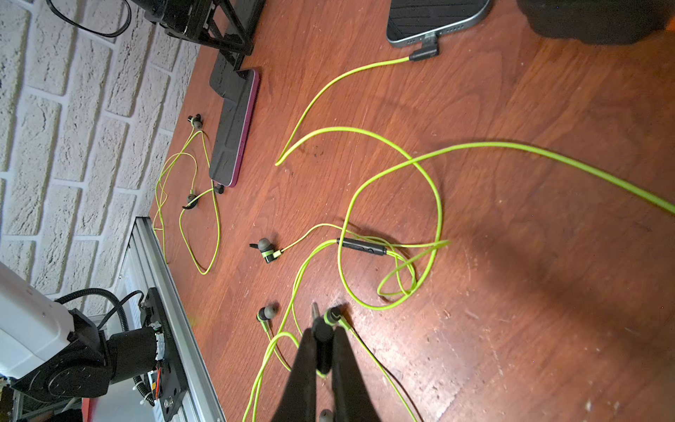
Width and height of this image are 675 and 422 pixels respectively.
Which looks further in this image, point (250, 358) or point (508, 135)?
point (250, 358)

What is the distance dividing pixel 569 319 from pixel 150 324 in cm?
49.3

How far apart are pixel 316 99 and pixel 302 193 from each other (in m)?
0.087

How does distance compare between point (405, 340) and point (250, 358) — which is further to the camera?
point (250, 358)

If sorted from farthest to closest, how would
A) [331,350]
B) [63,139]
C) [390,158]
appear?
[63,139] → [390,158] → [331,350]

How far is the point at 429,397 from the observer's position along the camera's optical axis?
0.471 ft

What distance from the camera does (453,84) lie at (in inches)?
6.09

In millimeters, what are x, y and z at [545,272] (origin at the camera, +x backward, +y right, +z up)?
(-118, 110, -30)

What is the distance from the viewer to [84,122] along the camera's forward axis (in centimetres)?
43.6

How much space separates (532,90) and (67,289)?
2.757ft

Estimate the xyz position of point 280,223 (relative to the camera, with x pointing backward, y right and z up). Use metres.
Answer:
(-0.245, -0.047, -0.016)

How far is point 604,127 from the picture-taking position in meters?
0.111

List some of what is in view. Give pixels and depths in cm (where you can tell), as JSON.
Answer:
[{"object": "small dark plug", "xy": [314, 312]}, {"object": "yellow-green earphones", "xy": [362, 247], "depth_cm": 17.4}]

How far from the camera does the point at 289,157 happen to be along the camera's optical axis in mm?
248

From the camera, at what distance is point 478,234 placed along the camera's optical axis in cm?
13.7

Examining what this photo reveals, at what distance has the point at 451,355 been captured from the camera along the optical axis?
0.139 m

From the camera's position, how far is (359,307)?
0.586 feet

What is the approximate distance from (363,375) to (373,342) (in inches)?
0.93
